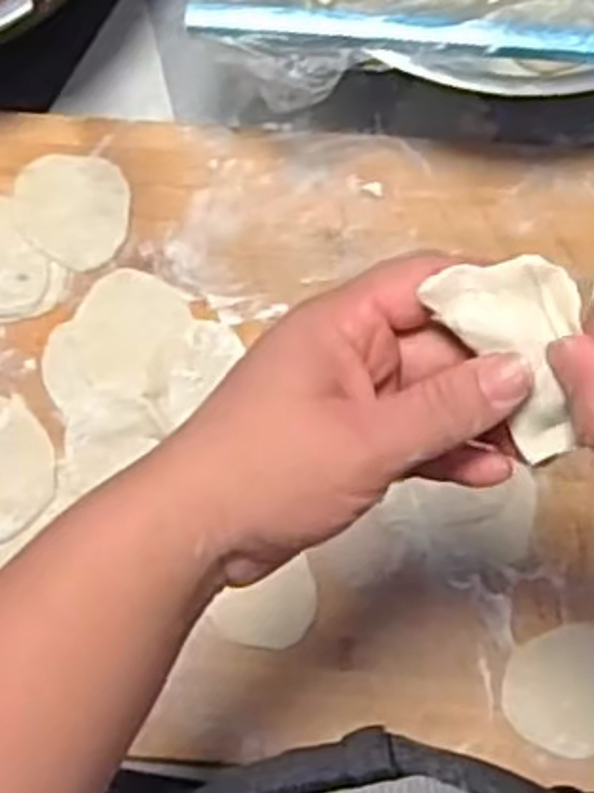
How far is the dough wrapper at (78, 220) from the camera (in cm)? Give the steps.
Endpoints: (12, 196), (131, 196)
True size ≈ 6.6 cm
Size in pixels = 131 - 12 = 119 px
Focal length ≈ 1070 px
Depth = focal length * true size / size in pixels = 1070 * 6.6 / 119 = 59.3 cm
